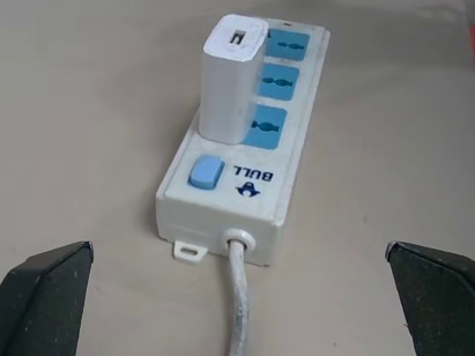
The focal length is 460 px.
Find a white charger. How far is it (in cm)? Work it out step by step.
Pixel: (229, 80)
Endpoints: (219, 141), (239, 17)
Apparent span = √((239 − 219)² + (141 − 17)²) = 126 px
Real span ≈ 5.6 cm
Distance from the camera = focal length × real span / apparent span = 460 × 5.6 / 126 = 20.4 cm
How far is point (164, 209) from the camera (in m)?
0.207
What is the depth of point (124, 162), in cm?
25.3
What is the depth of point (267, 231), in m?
0.195
